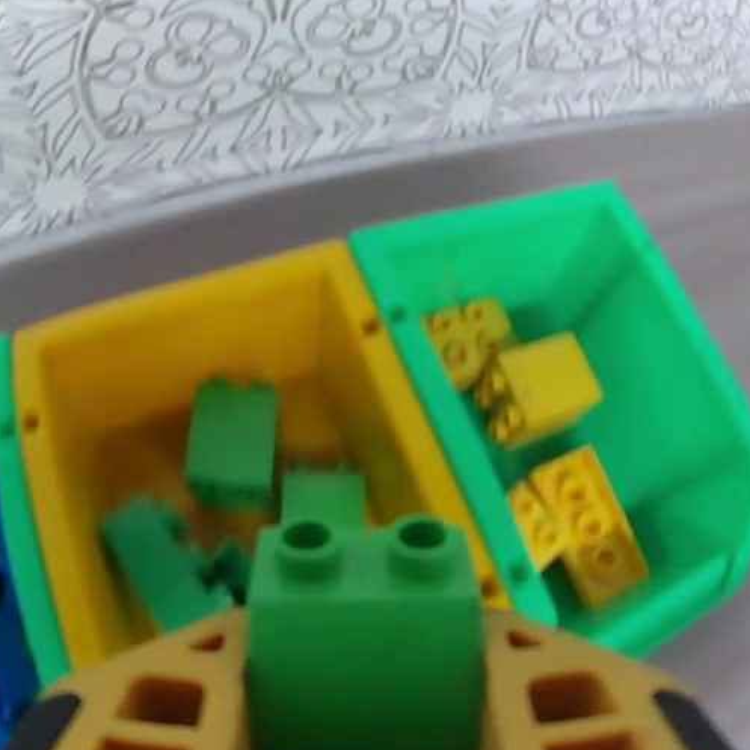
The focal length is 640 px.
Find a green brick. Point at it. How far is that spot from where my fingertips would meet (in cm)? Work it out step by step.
Where the fingertips would meet: pixel (365, 642), depth: about 9.0 cm
Green brick: pixel (313, 492), depth: about 23.2 cm
Ahead = object depth - fingertip depth = 23.2 - 9.0 = 14.2 cm
Right of the fingertips: about -1.6 cm
Down from the fingertips: about 1.1 cm
Straight-line distance = sqrt(ahead^2 + right^2 + down^2) = sqrt(14.2^2 + (-1.6)^2 + 1.1^2) = 14.3 cm
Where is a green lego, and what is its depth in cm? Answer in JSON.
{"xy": [367, 678], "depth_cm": 6.9}
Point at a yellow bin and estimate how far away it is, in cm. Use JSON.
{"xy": [106, 375], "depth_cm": 21.5}
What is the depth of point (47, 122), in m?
0.263
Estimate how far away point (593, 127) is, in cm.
39.0
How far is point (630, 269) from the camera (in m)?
0.237
